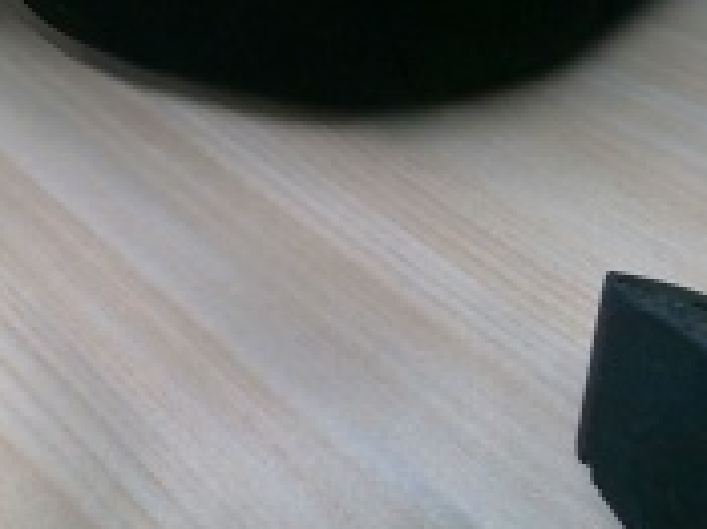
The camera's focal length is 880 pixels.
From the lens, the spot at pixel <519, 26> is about 0.163 meters away.
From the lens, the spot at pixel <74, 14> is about 0.174 meters away.
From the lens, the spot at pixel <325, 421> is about 0.133 meters away.
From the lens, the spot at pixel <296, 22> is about 0.156 meters away.
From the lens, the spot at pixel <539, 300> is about 0.148 meters away.
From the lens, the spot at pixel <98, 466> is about 0.127 meters away.
